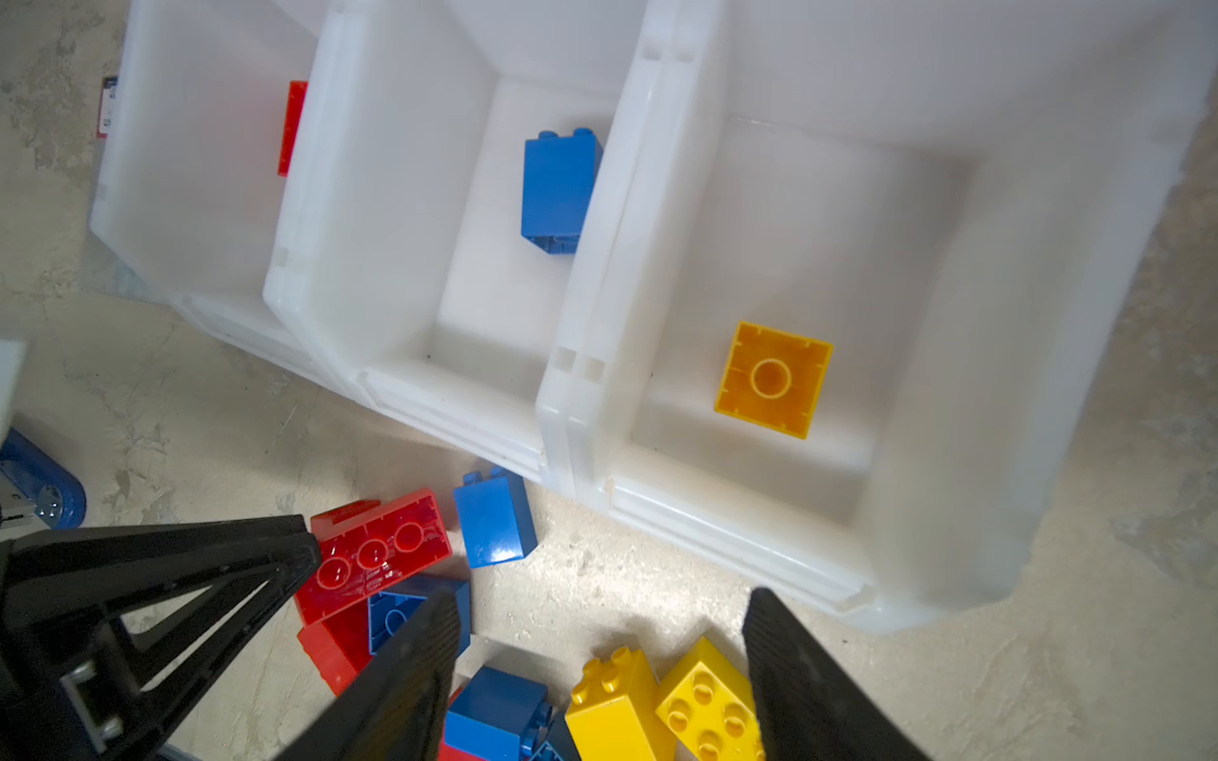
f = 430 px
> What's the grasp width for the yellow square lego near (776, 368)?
0.032 meters wide.
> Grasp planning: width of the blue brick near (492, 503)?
Looks like 0.035 meters.
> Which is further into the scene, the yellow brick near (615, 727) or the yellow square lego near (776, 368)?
The yellow brick sits farther back.
